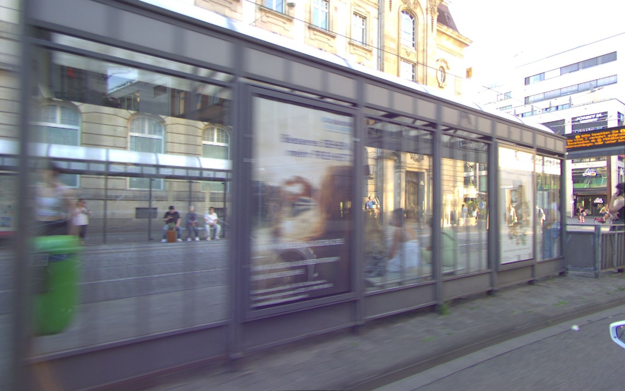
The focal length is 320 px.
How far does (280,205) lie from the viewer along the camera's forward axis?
9.42 ft

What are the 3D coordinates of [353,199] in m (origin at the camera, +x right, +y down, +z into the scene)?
(0.38, 0.02, 3.20)

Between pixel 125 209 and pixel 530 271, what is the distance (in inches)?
602

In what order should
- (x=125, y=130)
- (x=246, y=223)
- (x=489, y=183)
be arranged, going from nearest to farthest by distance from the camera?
(x=246, y=223)
(x=489, y=183)
(x=125, y=130)

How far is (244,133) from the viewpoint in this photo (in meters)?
2.57

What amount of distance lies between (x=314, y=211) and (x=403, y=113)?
1616 millimetres

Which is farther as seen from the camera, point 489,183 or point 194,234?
point 194,234

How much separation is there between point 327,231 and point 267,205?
0.68m

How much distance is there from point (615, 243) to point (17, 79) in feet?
30.5

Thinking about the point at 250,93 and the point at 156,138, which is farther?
the point at 156,138

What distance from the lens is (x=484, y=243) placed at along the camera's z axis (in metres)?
4.75

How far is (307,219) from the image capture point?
3004mm

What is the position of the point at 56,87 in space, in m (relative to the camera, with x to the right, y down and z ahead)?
(-2.55, -1.04, 3.16)

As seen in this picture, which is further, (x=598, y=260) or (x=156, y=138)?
(x=156, y=138)

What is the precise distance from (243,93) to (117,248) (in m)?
8.62

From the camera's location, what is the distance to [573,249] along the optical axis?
6.13 metres

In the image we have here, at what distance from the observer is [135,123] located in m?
2.09

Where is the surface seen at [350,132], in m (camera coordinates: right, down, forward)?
(0.36, -0.62, 3.19)

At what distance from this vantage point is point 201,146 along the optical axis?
56.7ft

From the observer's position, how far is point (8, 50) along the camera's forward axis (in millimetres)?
1774

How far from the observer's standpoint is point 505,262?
16.1 ft

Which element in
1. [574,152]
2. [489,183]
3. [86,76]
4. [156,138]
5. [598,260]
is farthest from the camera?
[156,138]

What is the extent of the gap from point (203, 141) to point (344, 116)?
608 inches
